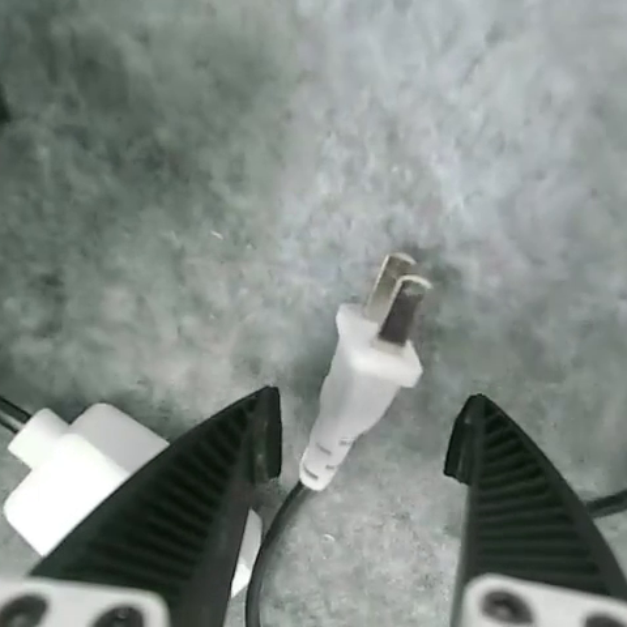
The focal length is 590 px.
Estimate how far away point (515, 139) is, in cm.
11.6
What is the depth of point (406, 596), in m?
0.151
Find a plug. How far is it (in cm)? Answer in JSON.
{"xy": [376, 359], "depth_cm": 11.9}
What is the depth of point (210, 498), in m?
0.098
